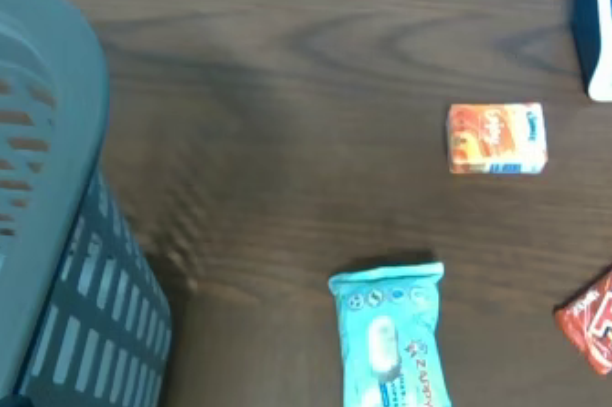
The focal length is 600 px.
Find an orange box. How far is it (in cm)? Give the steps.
Pixel: (494, 130)
Edges: (448, 137), (545, 137)
Size in pixels = 545 - 448 = 97 px
True size ≈ 7.6 cm
Depth = focal length × true size / size in pixels = 600 × 7.6 / 97 = 47.0 cm
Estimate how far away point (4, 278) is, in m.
0.175
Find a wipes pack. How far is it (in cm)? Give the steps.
Pixel: (397, 404)
Edges: (344, 363), (437, 355)
Size in pixels = √((437 - 344)² + (363 - 355)²) = 93 px
True size ≈ 6.4 cm
Depth = focal length × true size / size in pixels = 600 × 6.4 / 93 = 41.3 cm
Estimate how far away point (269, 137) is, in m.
0.520
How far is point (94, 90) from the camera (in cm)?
20.0
